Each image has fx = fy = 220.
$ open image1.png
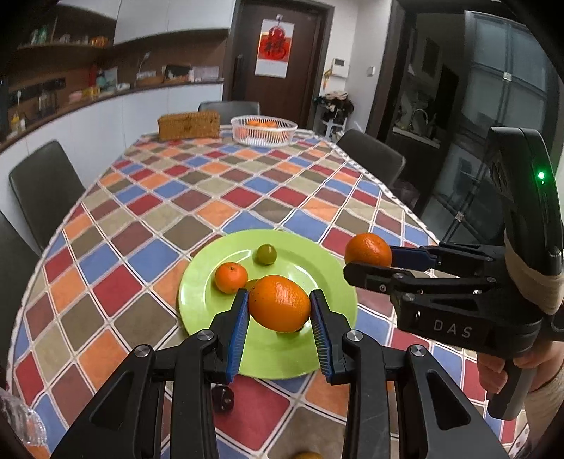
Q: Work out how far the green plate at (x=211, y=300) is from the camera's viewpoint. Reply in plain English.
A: Around 24.4cm.
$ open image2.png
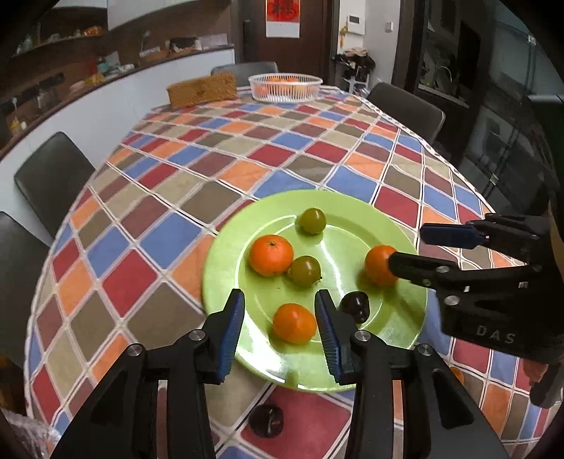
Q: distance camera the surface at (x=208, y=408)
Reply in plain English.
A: That's 13.0cm.
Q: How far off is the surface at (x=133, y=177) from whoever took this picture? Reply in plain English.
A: 34.0cm from the camera.
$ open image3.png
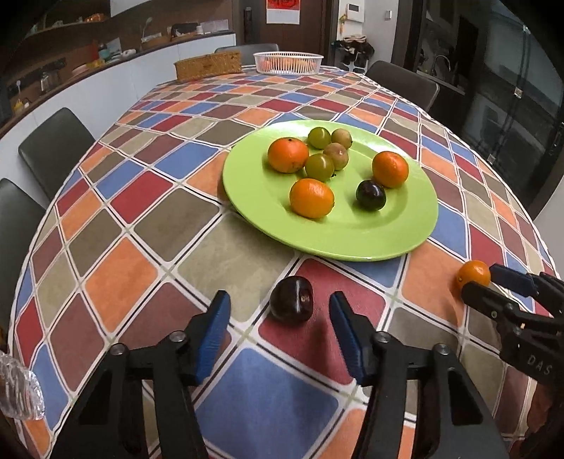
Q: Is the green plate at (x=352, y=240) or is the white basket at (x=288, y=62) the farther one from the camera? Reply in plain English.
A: The more distant is the white basket.
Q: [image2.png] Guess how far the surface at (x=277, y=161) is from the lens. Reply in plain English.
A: Its depth is about 34.8cm.
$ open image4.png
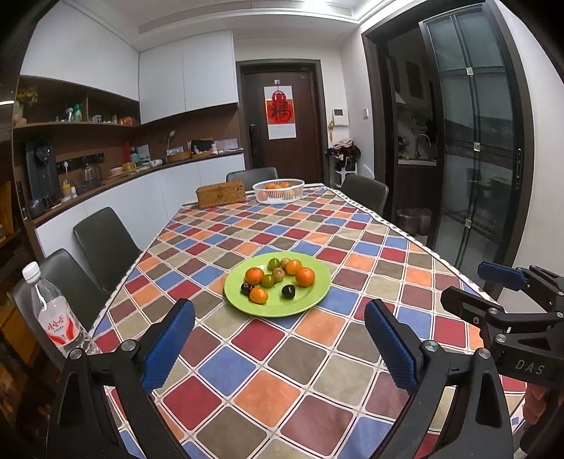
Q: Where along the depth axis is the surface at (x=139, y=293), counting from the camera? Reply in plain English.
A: Depth: 45.2cm.
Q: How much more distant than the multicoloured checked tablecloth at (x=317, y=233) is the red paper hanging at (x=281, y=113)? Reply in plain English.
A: It's 158.0cm farther away.
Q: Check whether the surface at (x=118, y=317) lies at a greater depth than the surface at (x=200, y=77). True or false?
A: False.
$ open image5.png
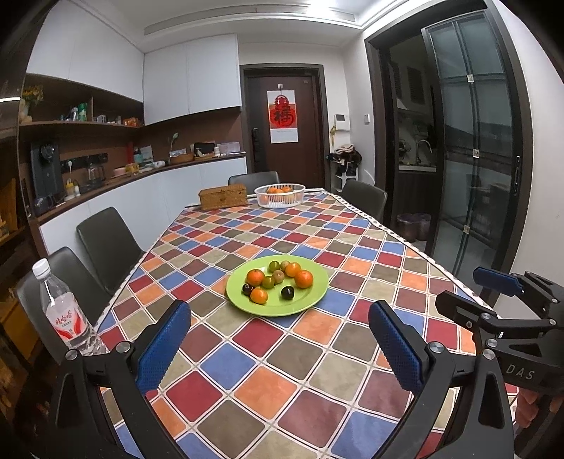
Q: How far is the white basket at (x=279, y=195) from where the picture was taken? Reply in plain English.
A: Approximately 98.1cm.
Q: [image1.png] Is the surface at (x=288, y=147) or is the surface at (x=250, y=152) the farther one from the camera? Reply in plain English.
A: Looks like the surface at (x=288, y=147).
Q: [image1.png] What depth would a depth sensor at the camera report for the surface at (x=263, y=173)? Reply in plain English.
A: 54.8cm or so.
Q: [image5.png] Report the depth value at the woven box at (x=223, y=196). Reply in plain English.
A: Looks like 109.3cm.
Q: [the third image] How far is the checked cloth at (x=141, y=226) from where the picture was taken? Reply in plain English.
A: The checked cloth at (x=141, y=226) sits about 17.7cm away.
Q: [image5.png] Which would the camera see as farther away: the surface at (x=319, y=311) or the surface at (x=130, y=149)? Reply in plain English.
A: The surface at (x=130, y=149) is the farther one.
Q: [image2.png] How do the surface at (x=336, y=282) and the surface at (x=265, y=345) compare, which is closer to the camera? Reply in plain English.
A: The surface at (x=265, y=345) is closer to the camera.
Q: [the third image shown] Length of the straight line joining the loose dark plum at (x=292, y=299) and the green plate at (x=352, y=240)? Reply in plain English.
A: Just about 6.4cm.
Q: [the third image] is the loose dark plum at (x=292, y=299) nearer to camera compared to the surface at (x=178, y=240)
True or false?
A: True.
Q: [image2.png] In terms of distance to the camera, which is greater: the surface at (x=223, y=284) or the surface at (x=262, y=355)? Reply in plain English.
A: The surface at (x=223, y=284) is farther.
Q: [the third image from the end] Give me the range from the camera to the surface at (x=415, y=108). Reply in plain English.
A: About 45.5cm.
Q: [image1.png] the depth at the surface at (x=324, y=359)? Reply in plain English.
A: Looks like 7.1cm.
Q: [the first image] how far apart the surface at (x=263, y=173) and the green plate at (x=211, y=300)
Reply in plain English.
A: Approximately 39.4cm.
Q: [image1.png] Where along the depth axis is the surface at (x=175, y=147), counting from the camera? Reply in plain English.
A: Depth: 65.8cm.
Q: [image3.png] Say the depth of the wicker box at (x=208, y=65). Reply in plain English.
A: Roughly 58.0cm from the viewpoint.
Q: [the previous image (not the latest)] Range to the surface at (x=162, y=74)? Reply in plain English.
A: 143.1cm or so.
